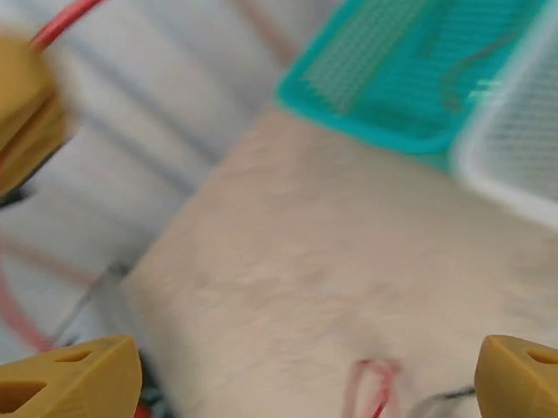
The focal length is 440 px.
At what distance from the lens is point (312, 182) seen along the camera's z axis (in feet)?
1.880

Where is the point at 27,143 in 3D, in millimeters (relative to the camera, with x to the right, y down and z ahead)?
(-62, -16, 112)

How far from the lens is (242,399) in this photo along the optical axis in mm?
473

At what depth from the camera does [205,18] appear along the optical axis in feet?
2.275

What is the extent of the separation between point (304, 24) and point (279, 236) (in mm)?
430

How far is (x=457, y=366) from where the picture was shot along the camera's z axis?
358 mm

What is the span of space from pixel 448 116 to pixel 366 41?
0.516ft

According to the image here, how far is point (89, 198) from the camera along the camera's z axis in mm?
718

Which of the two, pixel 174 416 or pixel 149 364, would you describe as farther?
pixel 149 364

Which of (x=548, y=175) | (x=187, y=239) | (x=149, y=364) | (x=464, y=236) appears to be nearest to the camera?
(x=548, y=175)

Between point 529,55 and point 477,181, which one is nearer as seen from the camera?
point 477,181

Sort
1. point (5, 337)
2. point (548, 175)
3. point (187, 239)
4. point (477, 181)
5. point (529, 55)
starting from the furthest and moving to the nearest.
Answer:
point (5, 337), point (187, 239), point (548, 175), point (529, 55), point (477, 181)

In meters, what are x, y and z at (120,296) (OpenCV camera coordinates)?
(-0.247, 0.136, 0.713)

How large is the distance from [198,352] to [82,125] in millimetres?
376

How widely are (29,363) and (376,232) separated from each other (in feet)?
1.376

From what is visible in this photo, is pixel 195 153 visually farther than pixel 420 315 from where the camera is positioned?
Yes

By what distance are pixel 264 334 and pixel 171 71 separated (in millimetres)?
438

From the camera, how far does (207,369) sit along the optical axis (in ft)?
1.718

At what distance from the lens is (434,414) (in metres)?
0.351

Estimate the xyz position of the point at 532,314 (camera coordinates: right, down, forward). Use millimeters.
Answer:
(201, 84, 341)

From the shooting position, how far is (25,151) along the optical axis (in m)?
0.117

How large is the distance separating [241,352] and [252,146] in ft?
1.053

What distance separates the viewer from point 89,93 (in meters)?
0.655
